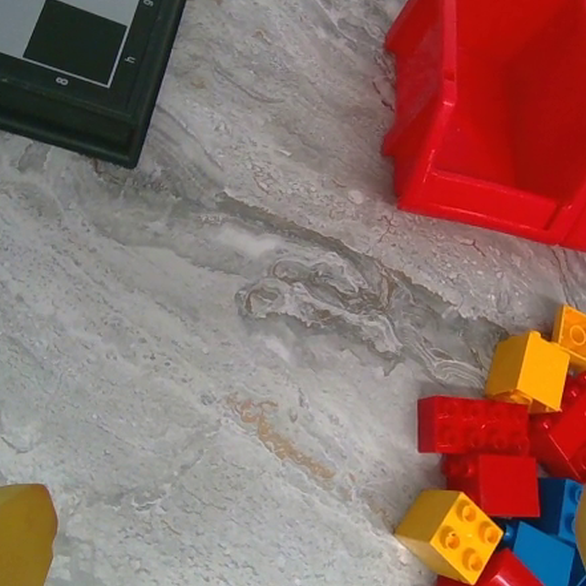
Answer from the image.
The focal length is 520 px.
1. In image terms, which way, right or left, should the gripper shift to go from the blue lego @ <548, 557> over to the red lego @ <453, 427>?
1: left 2: right
1: left
2. Which side of the red lego @ <453, 427>, right or left in the camera view, faces away from the blue lego @ <548, 557>?
1: right 2: left
2: left
